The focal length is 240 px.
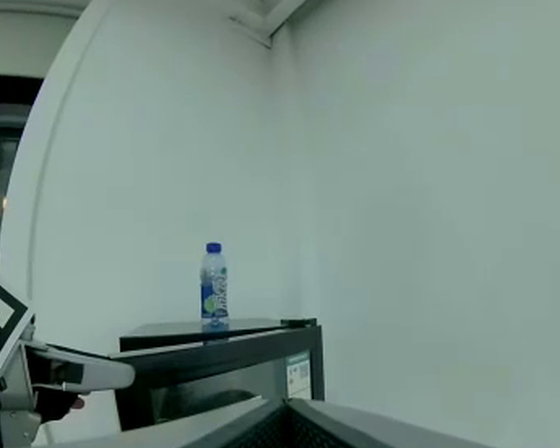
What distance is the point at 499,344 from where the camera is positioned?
0.43 metres

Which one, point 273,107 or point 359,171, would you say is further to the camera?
point 273,107

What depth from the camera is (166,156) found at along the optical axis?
88.5 cm

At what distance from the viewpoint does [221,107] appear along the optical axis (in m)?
1.10

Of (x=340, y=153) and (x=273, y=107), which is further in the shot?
(x=273, y=107)

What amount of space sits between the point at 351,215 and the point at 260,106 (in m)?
0.76

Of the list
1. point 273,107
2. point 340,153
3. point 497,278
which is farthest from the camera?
point 273,107

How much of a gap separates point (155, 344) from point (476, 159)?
87.9cm

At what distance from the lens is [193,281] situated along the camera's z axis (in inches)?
31.81

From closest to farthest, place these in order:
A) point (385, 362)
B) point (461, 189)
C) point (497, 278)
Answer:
point (497, 278) → point (461, 189) → point (385, 362)

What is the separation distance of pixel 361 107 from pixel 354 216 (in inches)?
17.13

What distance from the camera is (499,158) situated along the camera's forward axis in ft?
1.72

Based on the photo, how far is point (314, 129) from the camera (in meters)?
1.11

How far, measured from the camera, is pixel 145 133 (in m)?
0.86

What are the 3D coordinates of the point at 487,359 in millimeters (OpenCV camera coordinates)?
(539, 319, 443)

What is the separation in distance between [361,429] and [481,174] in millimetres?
745

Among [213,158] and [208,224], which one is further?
[213,158]

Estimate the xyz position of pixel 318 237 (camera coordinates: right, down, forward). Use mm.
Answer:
(157, 53, 987)

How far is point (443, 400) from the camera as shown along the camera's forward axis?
1.622 ft

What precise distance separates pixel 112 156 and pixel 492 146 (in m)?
1.15

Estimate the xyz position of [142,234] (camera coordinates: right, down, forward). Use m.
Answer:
(-0.451, 0.020, 0.756)

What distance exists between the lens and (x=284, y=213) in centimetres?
109.6

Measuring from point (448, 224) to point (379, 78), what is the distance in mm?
625
